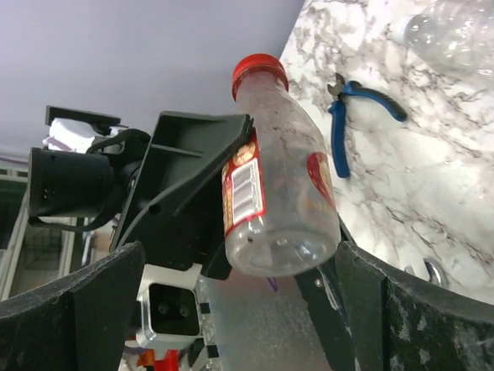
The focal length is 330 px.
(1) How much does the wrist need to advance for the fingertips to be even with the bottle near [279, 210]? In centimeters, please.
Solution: 1 centimeter
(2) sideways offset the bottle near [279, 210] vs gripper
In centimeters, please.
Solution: Right by 2 centimeters
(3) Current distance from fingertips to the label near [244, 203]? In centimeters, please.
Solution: 2 centimeters
